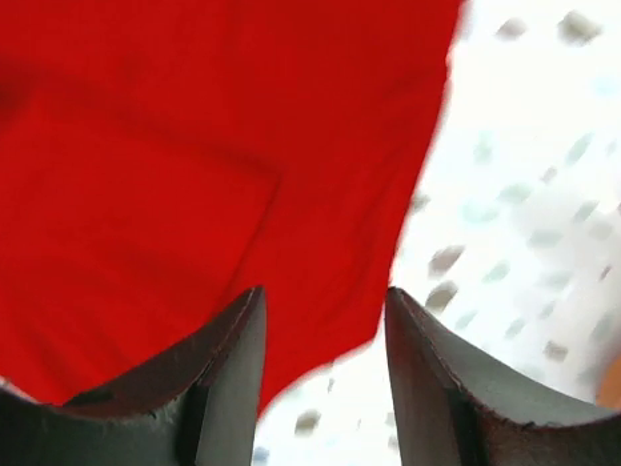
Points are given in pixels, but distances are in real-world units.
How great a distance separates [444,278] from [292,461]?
0.16 metres

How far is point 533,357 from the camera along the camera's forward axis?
0.29 m

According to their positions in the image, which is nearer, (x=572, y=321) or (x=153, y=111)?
(x=153, y=111)

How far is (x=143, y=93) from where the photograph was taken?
0.26 metres

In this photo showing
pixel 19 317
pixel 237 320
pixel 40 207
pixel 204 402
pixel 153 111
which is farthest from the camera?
pixel 19 317

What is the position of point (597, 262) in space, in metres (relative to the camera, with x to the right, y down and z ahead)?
(0.151, 0.016, 0.268)

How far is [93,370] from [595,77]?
12.30 inches

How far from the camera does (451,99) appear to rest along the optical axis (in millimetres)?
244

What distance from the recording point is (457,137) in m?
0.25

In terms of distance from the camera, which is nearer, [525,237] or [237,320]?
[237,320]

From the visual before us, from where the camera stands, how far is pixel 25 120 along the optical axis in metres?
0.27

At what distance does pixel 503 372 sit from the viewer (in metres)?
0.09

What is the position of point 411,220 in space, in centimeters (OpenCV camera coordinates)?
(5.2, -0.7, 26.9)

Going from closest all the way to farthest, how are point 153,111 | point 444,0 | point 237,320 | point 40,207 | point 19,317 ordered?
point 237,320
point 444,0
point 153,111
point 40,207
point 19,317

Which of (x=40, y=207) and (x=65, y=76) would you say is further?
(x=40, y=207)

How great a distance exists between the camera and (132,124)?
0.26m

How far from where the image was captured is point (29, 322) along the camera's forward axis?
309mm

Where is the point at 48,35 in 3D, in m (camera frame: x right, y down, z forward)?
(-0.123, -0.093, 0.248)

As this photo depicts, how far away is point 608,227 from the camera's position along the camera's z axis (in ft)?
0.85

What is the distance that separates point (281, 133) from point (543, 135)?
0.12 meters

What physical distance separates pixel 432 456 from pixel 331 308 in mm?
204

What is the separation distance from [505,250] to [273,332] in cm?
13.4

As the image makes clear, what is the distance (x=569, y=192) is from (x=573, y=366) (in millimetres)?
107
